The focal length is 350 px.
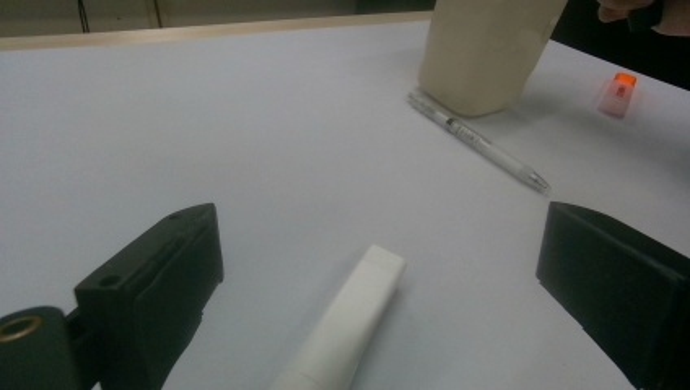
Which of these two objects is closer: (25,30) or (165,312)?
(165,312)

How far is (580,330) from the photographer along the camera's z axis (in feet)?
0.568

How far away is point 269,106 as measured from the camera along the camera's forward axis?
29.3 centimetres

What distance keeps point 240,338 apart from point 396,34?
43.9cm

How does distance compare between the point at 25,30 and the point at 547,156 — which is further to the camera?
the point at 25,30

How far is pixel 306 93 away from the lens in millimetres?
318

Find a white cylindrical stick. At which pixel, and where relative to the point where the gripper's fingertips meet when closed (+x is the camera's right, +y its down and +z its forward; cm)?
(345, 320), offset (-0.9, 4.1, 2.4)

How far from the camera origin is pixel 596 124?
0.354 m

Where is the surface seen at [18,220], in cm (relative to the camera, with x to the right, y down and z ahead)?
(-16.6, 1.3, 17.8)

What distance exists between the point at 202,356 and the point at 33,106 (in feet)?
0.768

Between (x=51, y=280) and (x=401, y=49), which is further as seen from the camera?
(x=401, y=49)

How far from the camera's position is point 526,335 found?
16.7 centimetres

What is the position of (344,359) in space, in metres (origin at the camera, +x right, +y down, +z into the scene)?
(0.000, 0.059, 0.126)

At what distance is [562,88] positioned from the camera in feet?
1.358

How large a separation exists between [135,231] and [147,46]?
0.245 meters

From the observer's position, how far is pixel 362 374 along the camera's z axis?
0.475 ft

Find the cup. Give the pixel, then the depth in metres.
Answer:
(485, 49), 0.276 metres

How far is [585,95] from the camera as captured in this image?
0.407m
